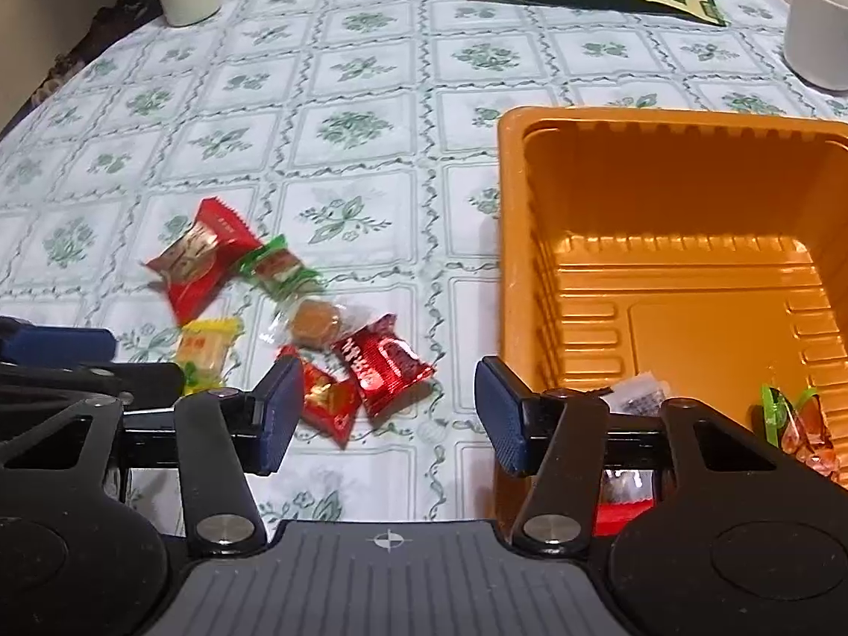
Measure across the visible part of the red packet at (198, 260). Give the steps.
Actual size ≈ 3.4 cm
Endpoints: (176, 240), (223, 282)
Size in the image = sqrt((223 - 176)^2 + (282 - 240)^2) = 63 px
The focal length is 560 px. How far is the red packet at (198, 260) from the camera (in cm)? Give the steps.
Depth = focal length * actual size / size in the image = 560 * 3.4 / 63 = 30.2 cm
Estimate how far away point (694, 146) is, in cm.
24.5
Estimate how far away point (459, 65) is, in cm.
42.2
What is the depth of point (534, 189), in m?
0.251
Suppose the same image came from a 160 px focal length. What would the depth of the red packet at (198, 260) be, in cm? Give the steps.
Depth = focal length * actual size / size in the image = 160 * 3.4 / 63 = 8.6 cm
